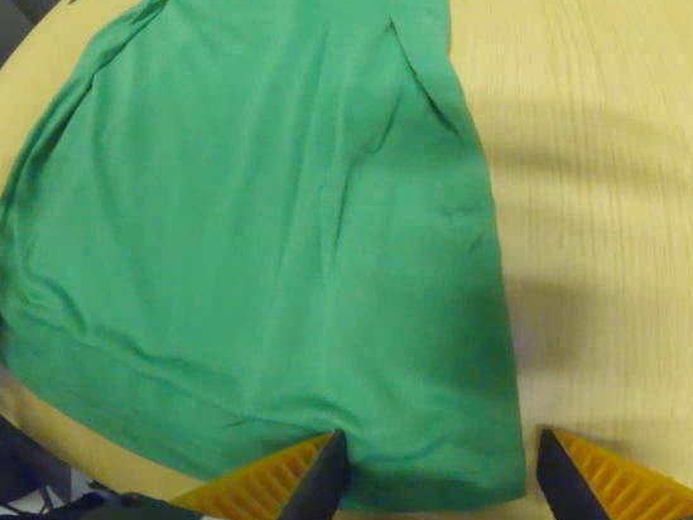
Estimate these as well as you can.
Under 20 cm from the camera, the spot at (626, 282)? Write 1 for yes and 0 for no.
=> 1
Is it the spot at (530, 290) or the spot at (448, 133) that's farther from the camera?
=> spot at (448, 133)
Are the camera and the spot at (241, 288) less than 40 cm apart? Write 1 for yes and 0 for no.
=> 1
the depth at the spot at (617, 505)? [cm]
=> 7.0
Tell me the distance between the camera and the spot at (404, 422). [cm]
=> 13.7
Give me the range from the camera to the spot at (684, 340). [cm]
=> 11.3
